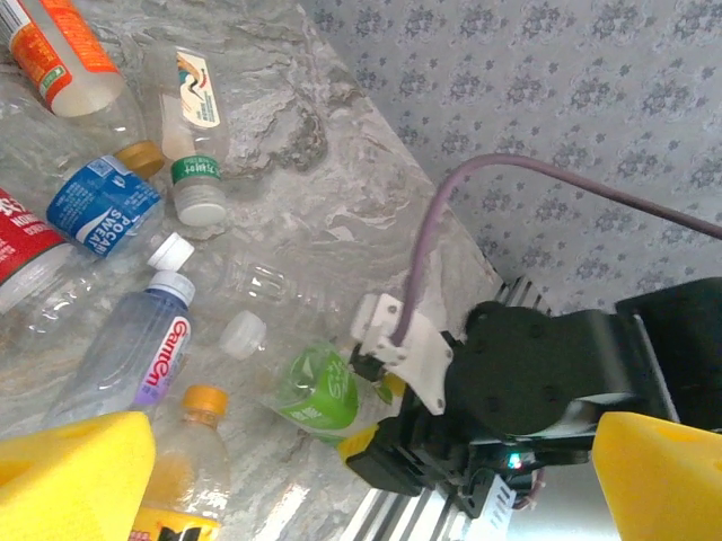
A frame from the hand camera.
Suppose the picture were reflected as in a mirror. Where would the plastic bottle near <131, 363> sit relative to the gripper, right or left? right
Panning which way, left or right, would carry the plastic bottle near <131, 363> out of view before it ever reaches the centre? right
